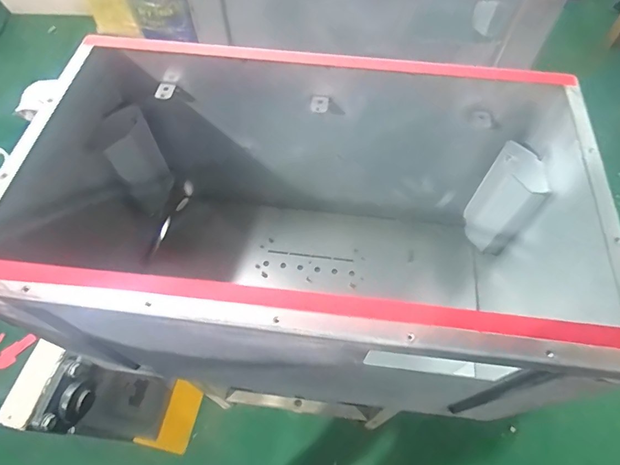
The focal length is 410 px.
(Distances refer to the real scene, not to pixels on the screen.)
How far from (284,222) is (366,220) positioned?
0.14m

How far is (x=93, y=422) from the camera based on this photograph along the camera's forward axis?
67.4 cm

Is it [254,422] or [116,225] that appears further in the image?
[254,422]

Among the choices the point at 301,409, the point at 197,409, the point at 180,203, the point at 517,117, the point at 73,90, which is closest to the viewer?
the point at 73,90

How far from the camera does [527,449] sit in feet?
3.75

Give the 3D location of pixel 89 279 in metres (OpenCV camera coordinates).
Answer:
(-0.156, 0.033, 0.289)

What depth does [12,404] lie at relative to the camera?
54.9 centimetres

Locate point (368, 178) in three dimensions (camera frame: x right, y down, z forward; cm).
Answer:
(9.0, -8.2, 61.6)

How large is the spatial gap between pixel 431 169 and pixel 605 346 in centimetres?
36.1

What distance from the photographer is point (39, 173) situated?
1.301 feet

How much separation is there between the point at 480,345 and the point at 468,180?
0.36 metres

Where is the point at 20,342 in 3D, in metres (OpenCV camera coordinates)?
(-0.419, 0.160, 0.589)

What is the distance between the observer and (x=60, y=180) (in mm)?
433

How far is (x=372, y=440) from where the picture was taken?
3.845 ft

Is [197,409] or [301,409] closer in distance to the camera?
[301,409]

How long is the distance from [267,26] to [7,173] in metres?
0.47

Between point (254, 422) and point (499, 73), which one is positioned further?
point (254, 422)

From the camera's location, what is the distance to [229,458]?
1.17 metres

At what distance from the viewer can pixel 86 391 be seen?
59.2 cm

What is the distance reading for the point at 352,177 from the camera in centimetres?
62.3

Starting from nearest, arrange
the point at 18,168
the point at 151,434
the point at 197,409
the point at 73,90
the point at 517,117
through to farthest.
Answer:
the point at 18,168 → the point at 73,90 → the point at 517,117 → the point at 151,434 → the point at 197,409

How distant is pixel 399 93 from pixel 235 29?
0.34m

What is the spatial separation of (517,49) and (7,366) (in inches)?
34.37
